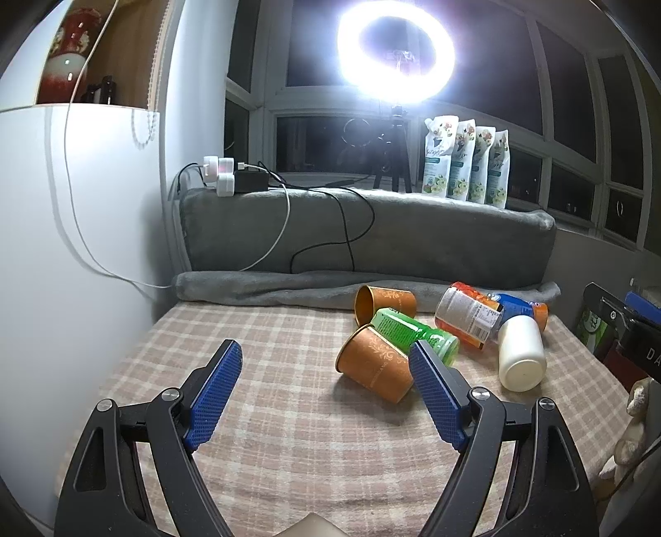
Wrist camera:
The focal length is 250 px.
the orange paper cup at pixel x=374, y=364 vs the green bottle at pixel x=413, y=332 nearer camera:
the orange paper cup
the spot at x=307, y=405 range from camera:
9.9 in
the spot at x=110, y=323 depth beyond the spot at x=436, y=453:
4.3 in
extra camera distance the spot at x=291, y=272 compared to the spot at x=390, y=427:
9.8 in
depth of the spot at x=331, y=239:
17.3 in
